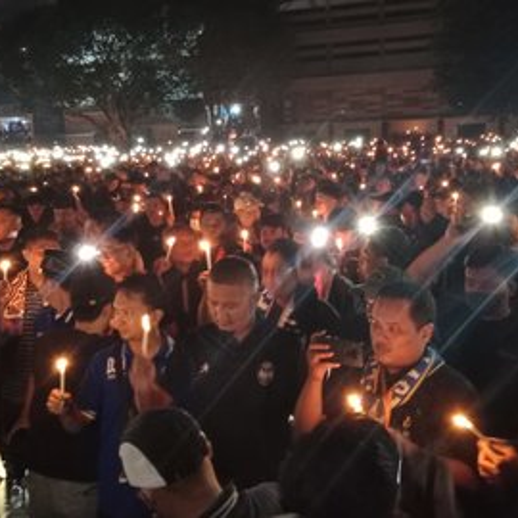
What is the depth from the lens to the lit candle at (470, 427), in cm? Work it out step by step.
Edges: (451, 419), (486, 436)
Physical span across the line of sight ≈ 13.6 cm
Apparent span = √((486 − 451)² + (436 − 419)²) = 39 px
Focal length ≈ 960 px
Distance = focal length × physical span ÷ apparent span = 960 × 13.6 ÷ 39 = 334.8 cm
